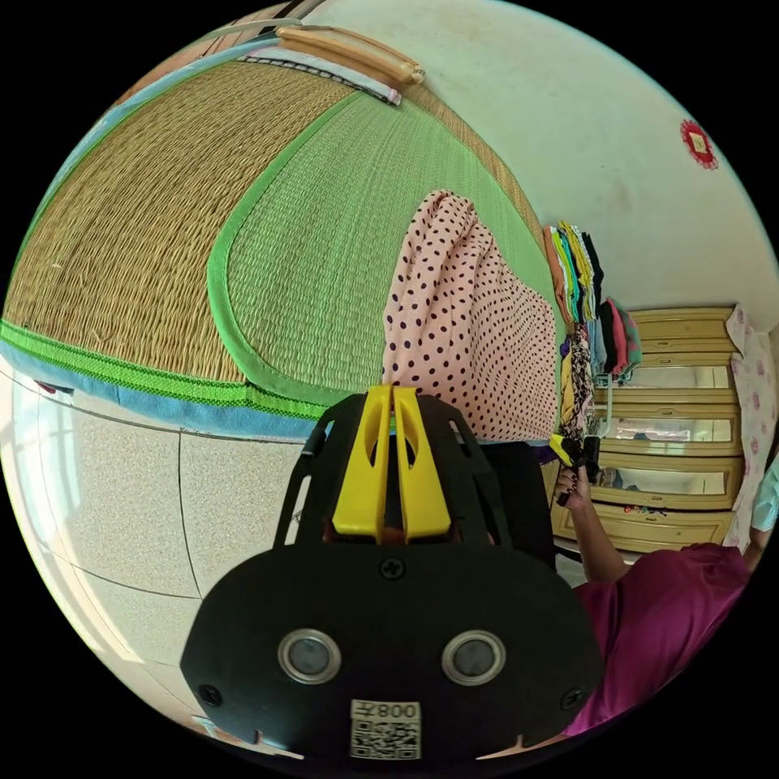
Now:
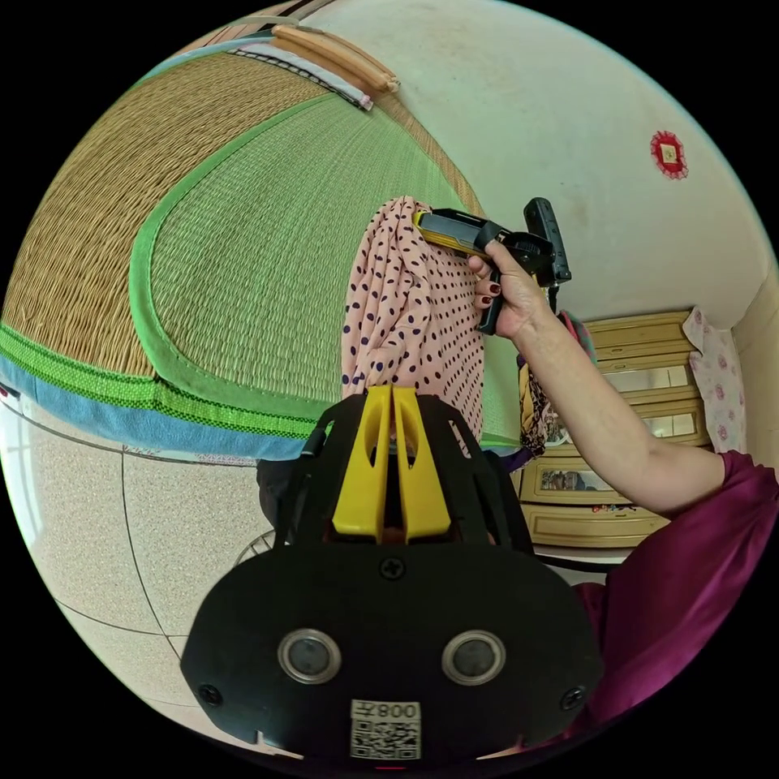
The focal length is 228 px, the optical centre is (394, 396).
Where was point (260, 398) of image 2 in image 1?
[328, 394]
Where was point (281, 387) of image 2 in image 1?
[344, 385]
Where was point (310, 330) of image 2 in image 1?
[366, 337]
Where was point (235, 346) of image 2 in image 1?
[308, 355]
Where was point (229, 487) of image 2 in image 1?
[280, 462]
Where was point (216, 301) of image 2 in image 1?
[289, 319]
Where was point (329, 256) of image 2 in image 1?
[378, 267]
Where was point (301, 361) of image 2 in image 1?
[359, 363]
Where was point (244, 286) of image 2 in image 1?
[310, 304]
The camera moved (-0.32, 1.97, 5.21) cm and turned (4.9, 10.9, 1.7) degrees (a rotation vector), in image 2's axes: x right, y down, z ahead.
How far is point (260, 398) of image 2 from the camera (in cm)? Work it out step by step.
In image 1: (328, 394)
Lens distortion: too large to triangulate
Depth by eye ≈ 17.7 cm
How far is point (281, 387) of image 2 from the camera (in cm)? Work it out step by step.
In image 1: (344, 385)
Lens distortion: too large to triangulate
Depth by eye ≈ 19.3 cm
